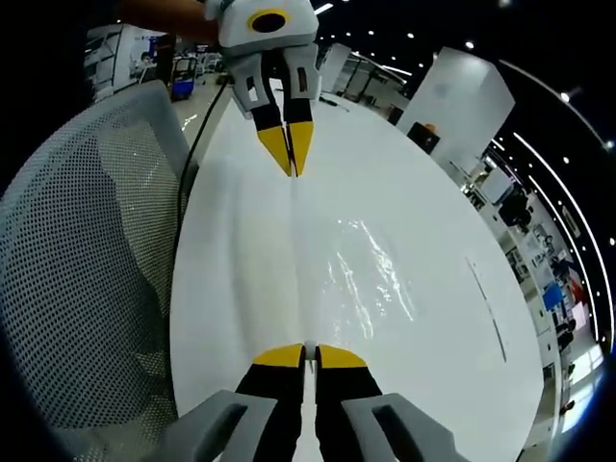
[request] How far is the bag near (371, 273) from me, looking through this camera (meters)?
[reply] Relative to the camera, the bag near (371, 273) sits at a depth of 0.261 meters.
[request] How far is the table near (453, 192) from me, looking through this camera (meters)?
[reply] Relative to the camera, the table near (453, 192) sits at a depth of 0.773 meters.
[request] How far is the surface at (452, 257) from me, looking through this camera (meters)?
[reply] Relative to the camera, the surface at (452, 257) sits at a depth of 0.383 meters.
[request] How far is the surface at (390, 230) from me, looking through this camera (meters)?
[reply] Relative to the camera, the surface at (390, 230) sits at a depth of 0.339 meters.
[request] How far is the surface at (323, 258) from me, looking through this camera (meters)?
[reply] Relative to the camera, the surface at (323, 258) sits at a depth of 0.249 meters.
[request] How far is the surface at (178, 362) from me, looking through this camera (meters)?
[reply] Relative to the camera, the surface at (178, 362) sits at a depth of 0.125 meters.
